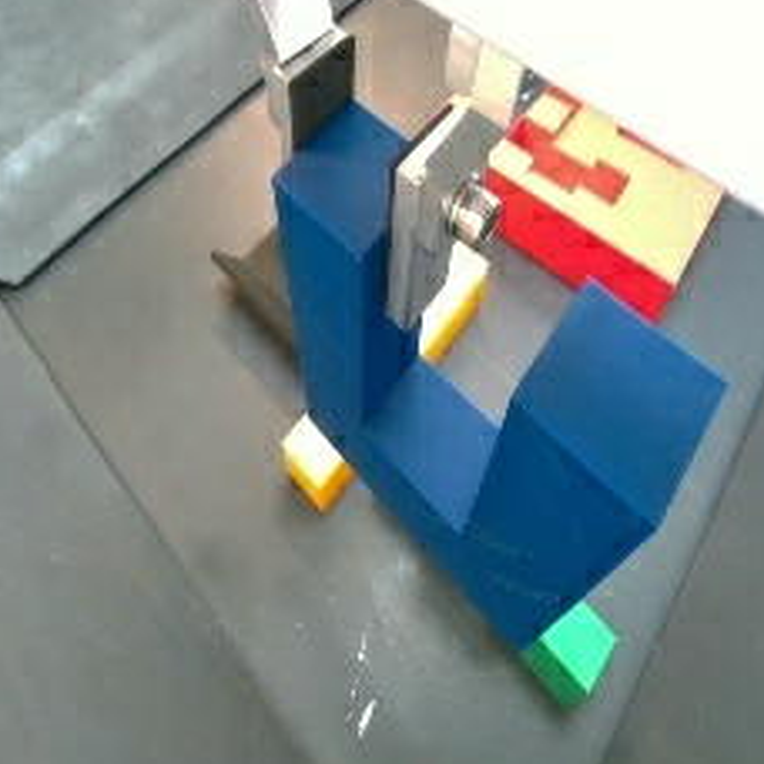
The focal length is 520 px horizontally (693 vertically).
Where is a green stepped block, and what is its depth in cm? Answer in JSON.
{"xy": [571, 658], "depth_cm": 29.6}
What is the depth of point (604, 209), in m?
0.43
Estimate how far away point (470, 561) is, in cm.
16.1
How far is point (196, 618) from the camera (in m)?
0.35
